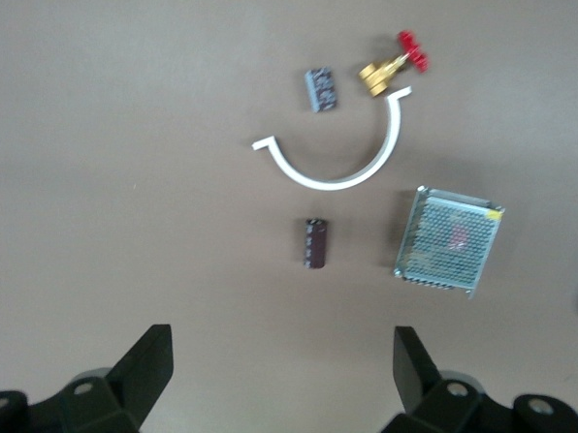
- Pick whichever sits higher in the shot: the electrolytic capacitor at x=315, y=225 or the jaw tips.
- the electrolytic capacitor at x=315, y=225
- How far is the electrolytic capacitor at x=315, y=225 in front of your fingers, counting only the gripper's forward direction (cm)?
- approx. 32.5 cm
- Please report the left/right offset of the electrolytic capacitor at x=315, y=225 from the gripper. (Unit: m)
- right by 0.021 m
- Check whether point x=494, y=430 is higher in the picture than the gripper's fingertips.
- no
